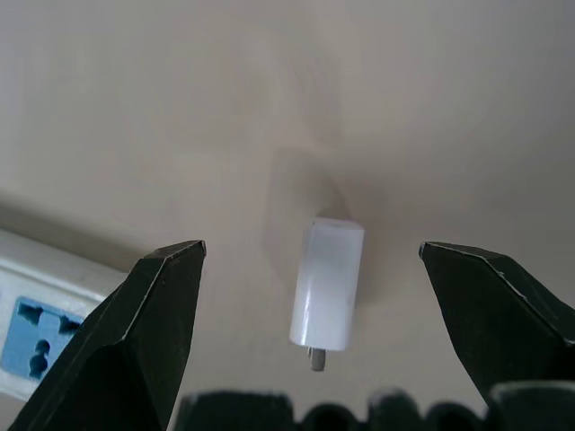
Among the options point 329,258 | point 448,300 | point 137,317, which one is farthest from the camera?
point 329,258

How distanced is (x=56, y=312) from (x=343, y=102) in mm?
160

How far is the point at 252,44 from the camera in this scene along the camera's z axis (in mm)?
158

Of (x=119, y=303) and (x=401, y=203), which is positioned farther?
(x=401, y=203)

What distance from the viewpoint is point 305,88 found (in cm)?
15.8

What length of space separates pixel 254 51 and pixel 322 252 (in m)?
0.095

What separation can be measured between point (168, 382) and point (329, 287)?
76mm

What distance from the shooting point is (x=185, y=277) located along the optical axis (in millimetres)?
85

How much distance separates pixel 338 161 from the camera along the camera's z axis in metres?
0.158

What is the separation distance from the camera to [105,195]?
17.6 centimetres

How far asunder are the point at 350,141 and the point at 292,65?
43 mm

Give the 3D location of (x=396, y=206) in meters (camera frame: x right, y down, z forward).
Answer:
(0.050, -0.004, 0.158)

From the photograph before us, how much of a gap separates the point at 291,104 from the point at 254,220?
55 mm

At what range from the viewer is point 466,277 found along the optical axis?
0.266 ft

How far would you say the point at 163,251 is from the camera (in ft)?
0.283

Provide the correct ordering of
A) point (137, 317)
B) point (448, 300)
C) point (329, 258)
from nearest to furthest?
1. point (137, 317)
2. point (448, 300)
3. point (329, 258)

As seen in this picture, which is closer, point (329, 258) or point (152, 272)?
point (152, 272)

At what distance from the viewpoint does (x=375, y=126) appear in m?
0.156

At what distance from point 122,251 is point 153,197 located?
33mm

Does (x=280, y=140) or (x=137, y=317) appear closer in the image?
(x=137, y=317)

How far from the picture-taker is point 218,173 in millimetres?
166

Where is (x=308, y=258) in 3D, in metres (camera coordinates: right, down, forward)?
(0.010, 0.016, 0.137)

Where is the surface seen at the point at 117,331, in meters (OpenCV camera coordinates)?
(-0.028, 0.020, 0.059)
